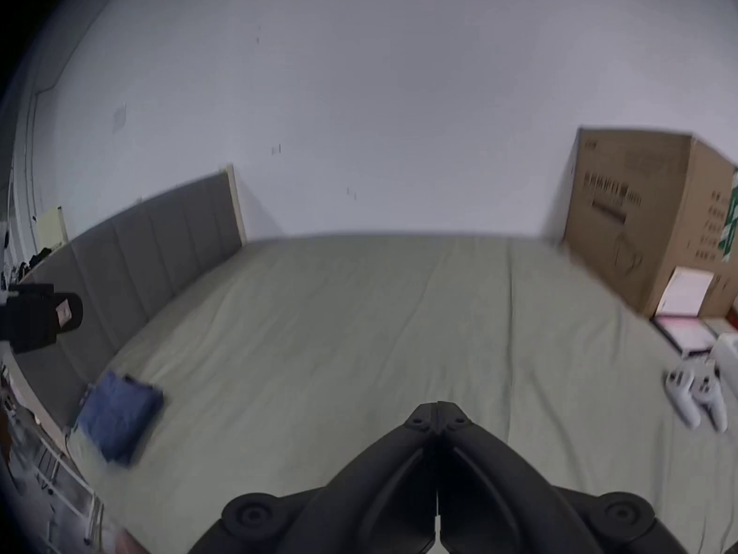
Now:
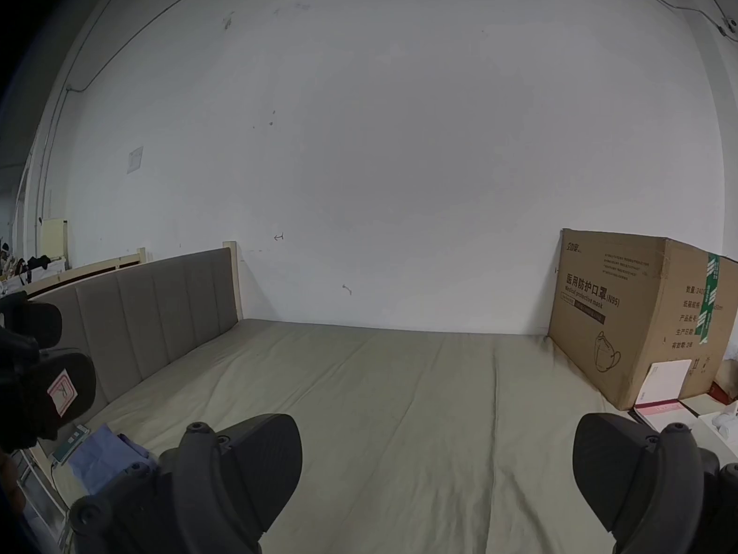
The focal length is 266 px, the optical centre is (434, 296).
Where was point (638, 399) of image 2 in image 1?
[660, 305]
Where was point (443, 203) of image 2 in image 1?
[449, 97]
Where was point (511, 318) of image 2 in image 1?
[525, 219]
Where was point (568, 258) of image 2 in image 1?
[586, 157]
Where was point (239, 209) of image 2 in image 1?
[232, 132]
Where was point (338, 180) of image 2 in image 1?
[334, 84]
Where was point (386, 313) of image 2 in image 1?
[394, 215]
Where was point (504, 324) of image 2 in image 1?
[518, 225]
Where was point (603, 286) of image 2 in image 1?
[624, 183]
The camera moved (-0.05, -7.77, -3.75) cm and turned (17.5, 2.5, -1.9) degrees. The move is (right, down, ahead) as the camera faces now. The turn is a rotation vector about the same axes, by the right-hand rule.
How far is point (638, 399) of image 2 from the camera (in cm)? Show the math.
Same point in image 1: (660, 305)
Lens distortion: too large to triangulate
Depth by eye ≈ 59.1 cm
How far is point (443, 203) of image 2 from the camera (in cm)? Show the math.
Same point in image 1: (449, 97)
Lens distortion: too large to triangulate
Depth by eye ≈ 103.6 cm
